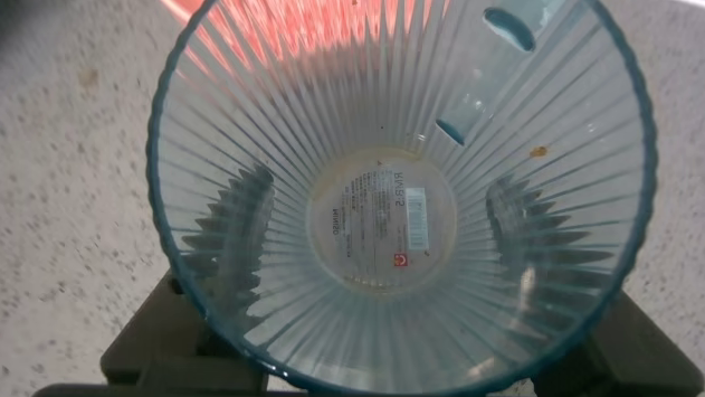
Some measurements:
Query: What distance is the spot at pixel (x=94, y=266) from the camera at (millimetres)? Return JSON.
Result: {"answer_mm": 191}
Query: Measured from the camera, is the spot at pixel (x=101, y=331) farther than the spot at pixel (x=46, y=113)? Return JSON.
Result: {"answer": false}
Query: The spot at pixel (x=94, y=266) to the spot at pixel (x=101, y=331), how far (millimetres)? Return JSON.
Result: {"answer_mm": 34}
